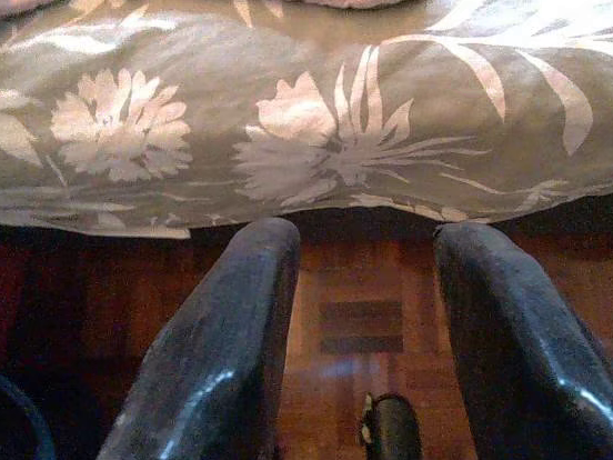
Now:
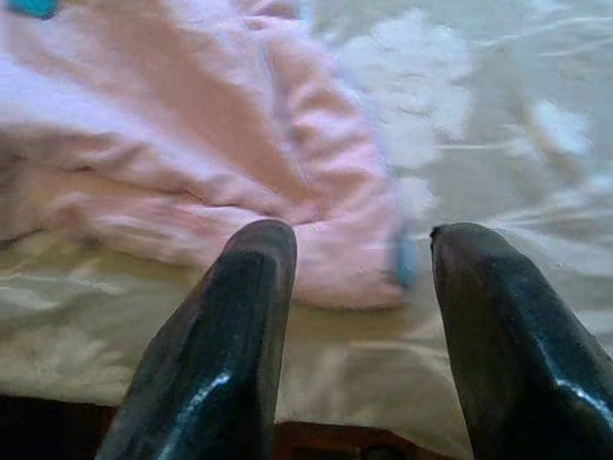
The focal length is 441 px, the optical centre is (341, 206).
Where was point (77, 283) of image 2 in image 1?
[130, 25]
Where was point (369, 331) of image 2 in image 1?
[398, 29]
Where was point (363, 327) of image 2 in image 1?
[393, 25]
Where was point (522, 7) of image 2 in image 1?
out of view
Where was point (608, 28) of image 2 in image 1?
out of view
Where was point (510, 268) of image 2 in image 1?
on the gripper
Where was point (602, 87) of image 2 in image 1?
out of view
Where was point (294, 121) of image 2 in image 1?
out of view
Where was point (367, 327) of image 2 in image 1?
[396, 25]
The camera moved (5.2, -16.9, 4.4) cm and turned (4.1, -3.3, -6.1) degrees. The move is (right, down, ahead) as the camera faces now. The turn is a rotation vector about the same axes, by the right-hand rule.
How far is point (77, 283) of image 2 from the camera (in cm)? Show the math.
In image 1: (130, 25)
Lens distortion: small
Corrected for the turn = (130, 25) rotated by (-4.1, 3.3, 6.1) degrees = (183, 46)
Parallax in y = 46 − 283 = -237 px
Pixels from centre = 46 − 206 = -160 px
Depth = (focal length × move down − pixels from centre × move ahead) / parallax = (441 × (-16.9) − (-160) × 4.4) / (-237) = (-7452.9 − (-704)) / (-237) = -6748.9 / (-237) = 28.5 cm
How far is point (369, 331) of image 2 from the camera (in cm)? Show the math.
In image 1: (398, 29)
Lens distortion: small
Corrected for the turn = (398, 29) rotated by (-4.1, 3.3, 6.1) degrees = (439, 71)
Parallax in y = 71 − 331 = -260 px
Pixels from centre = 71 − 206 = -135 px
Depth = (focal length × move down − pixels from centre × move ahead) / parallax = (441 × (-16.9) − (-135) × 4.4) / (-260) = (-7452.9 − (-594)) / (-260) = -6858.9 / (-260) = 26.4 cm
